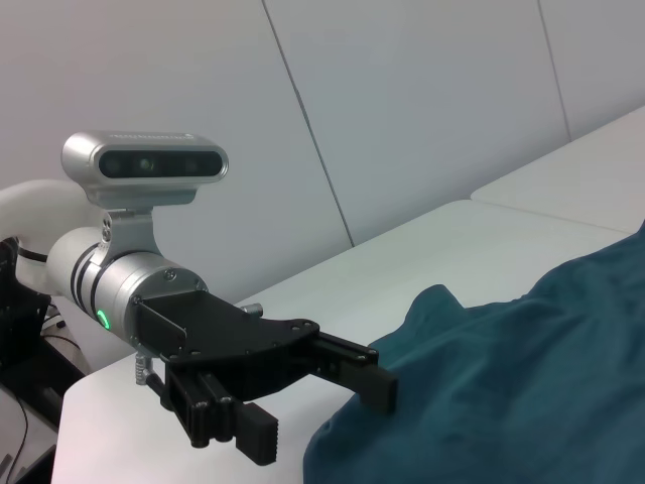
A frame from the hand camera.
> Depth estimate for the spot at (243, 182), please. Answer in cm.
84.6 cm
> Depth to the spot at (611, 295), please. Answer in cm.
49.5 cm
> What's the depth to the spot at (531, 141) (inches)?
37.6 in
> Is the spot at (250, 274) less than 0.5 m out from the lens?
no
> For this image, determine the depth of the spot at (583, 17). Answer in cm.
92.7 cm
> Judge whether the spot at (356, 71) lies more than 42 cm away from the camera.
yes
